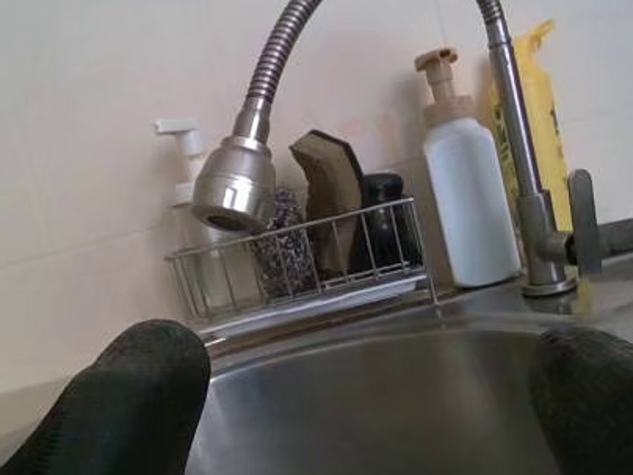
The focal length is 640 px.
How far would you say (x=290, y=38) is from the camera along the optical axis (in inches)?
14.05

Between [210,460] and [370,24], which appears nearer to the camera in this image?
[210,460]

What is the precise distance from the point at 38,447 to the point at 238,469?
0.415 m

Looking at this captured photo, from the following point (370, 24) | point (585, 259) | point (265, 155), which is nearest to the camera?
point (265, 155)

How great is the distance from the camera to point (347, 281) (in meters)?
0.502

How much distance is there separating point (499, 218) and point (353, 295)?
0.128 metres

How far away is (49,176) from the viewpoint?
569mm

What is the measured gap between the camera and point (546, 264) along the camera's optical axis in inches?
17.54

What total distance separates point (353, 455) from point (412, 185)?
225 mm

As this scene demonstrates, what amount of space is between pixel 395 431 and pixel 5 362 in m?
0.366

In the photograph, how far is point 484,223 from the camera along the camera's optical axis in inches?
19.60

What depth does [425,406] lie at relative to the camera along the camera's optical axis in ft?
1.467

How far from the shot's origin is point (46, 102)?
1.850ft

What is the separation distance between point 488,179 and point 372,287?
12.2 centimetres

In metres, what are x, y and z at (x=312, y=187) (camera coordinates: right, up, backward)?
(-0.003, 0.039, -0.509)

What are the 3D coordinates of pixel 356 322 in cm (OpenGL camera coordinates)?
(3.2, -6.6, -49.6)

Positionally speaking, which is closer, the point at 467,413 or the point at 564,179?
the point at 467,413

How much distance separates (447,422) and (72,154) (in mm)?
386

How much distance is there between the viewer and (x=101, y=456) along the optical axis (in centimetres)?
6.5

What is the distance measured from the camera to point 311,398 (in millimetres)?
470

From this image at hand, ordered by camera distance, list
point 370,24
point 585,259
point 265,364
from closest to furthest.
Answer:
point 585,259 → point 265,364 → point 370,24

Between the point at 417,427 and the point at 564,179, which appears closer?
the point at 417,427

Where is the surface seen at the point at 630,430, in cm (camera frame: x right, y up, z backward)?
(3.6, -2.2, -7.2)
